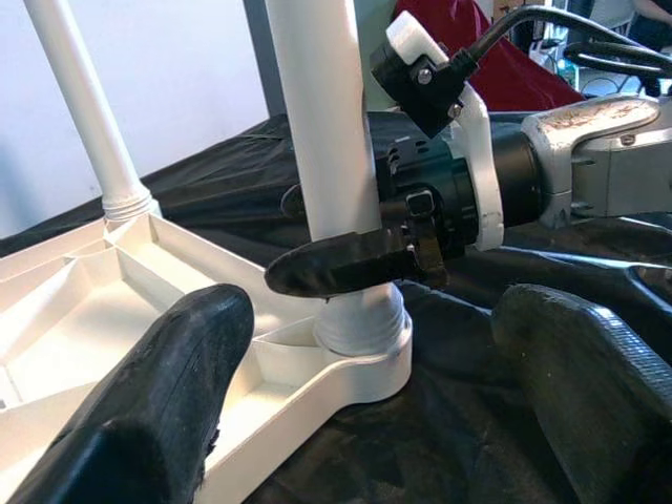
[INFO] the spot at x=168, y=254 to the spot at x=508, y=332 dist (cm): 32.3
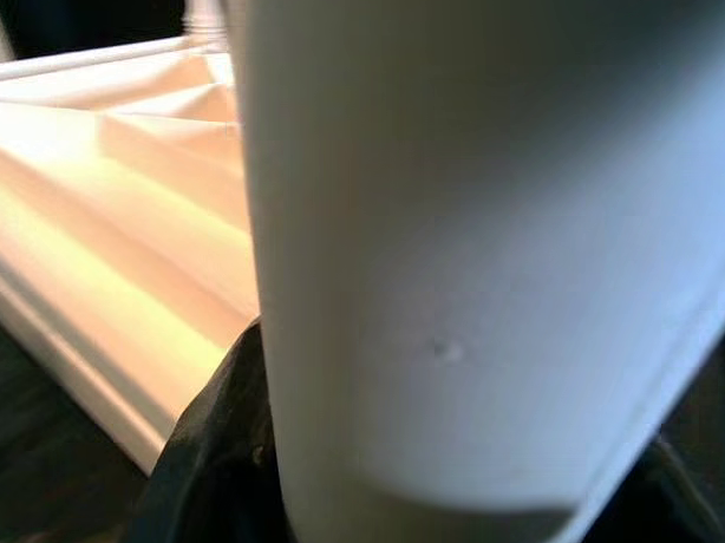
[INFO] the spot at x=425, y=181 to the spot at x=270, y=476 dist (cm): 4.2
